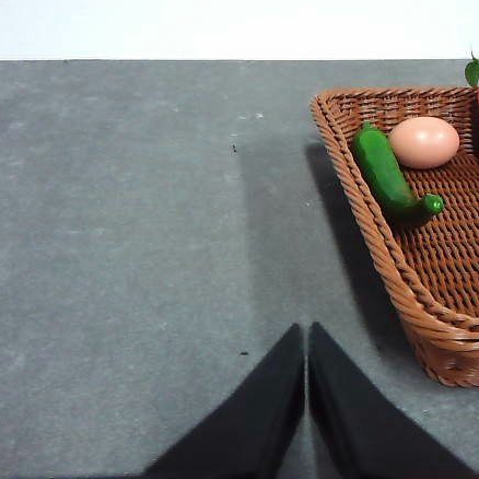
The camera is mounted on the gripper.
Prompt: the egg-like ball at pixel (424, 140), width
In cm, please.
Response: approximately 5.9 centimetres

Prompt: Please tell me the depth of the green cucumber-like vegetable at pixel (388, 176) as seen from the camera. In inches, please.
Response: approximately 14.2 inches

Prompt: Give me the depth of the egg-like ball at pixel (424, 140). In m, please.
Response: approximately 0.411 metres

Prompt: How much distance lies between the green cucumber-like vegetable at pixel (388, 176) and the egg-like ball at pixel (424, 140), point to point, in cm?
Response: approximately 7.1 centimetres

